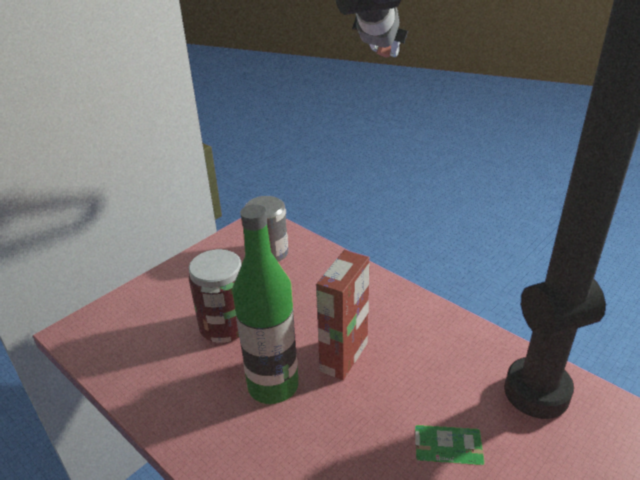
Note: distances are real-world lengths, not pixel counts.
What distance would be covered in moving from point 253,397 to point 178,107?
2.241 feet

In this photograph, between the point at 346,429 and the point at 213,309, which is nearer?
the point at 346,429

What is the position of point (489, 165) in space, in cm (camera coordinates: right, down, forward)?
(85.4, -37.5, 291.6)

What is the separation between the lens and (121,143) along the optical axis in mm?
1165

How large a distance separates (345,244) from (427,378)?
156.9 cm

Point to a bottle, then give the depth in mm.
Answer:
(264, 315), 720 mm

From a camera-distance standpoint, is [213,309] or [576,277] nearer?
[576,277]

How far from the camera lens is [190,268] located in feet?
2.849

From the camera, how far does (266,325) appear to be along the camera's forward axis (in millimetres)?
731

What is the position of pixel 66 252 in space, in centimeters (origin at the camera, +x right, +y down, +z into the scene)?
(-51.1, 2.5, 116.6)

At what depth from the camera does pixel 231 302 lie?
2.866 ft

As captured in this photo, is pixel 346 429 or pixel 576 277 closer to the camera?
pixel 576 277

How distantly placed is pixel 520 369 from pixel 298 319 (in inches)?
13.89

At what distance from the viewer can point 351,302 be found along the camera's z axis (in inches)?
31.15

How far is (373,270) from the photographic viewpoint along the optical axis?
1058mm

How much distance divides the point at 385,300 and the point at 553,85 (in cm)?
329.0

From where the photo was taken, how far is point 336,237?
244.9 centimetres

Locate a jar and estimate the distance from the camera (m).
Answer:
[215, 294], 0.854 m

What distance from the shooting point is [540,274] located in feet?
7.255
